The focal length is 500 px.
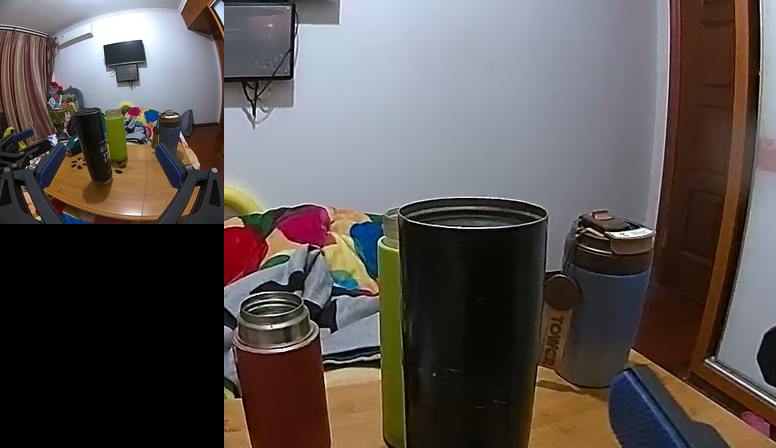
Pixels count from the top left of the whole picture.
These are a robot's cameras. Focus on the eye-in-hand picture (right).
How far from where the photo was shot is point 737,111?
1.494 meters

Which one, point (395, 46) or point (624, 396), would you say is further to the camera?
point (395, 46)

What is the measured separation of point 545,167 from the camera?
237.0cm

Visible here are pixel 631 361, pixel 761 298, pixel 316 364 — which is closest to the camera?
pixel 316 364

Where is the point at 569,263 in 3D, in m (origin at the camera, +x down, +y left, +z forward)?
(0.034, -0.062, 0.440)

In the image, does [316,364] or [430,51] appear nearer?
[316,364]

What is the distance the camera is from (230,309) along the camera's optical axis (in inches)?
27.49

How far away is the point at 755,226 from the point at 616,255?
1.334m

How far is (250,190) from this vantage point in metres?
1.752

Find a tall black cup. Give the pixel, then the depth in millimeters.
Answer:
(466, 386), 199 millimeters

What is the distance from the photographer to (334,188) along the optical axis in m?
1.915

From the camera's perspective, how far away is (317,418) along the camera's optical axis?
12.20 inches

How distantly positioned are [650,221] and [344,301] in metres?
2.262

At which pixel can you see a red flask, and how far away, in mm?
[285,381], 285 mm

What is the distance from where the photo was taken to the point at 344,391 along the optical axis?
0.422 metres

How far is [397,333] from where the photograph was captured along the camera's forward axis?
1.066ft

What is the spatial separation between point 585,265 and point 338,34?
1.699m

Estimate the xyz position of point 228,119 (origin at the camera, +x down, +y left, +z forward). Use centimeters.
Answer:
(-39.9, 100.1, 164.8)

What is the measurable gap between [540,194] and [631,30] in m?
1.028
